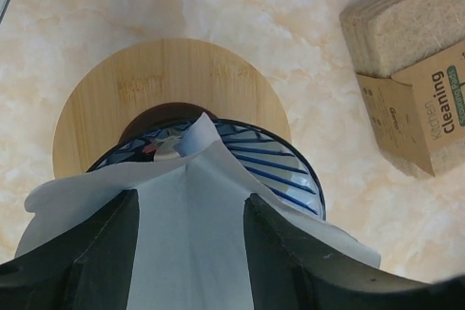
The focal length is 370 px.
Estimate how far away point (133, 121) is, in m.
0.18
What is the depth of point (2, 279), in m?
0.06
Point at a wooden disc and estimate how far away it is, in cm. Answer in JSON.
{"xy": [145, 76], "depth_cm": 17.2}
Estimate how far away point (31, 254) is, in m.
0.09
